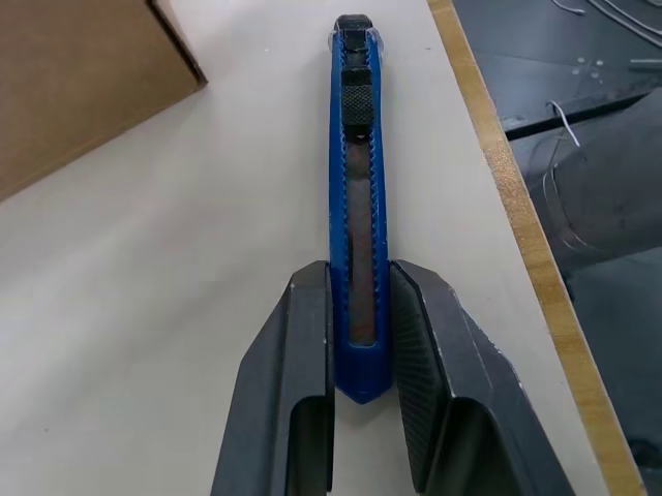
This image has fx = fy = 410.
Compared with the spot at pixel (x=531, y=332), is the spot at pixel (x=222, y=223) closer to the camera? Answer: no
how far the spot at pixel (x=516, y=186) from the spot at pixel (x=531, y=332) Answer: approx. 40 mm
The spot at pixel (x=565, y=446): less than 200 mm from camera? Answer: yes
I want to know how far the spot at pixel (x=516, y=186) is from the camera. Answer: approx. 110 mm
Please report the distance between the lens and the spot at pixel (x=293, y=218). Answer: approx. 115 mm
Is the spot at pixel (x=31, y=290) less than 64 mm out from the lens? Answer: no
What is the depth value of the spot at pixel (x=445, y=465)? Answer: approx. 64 mm
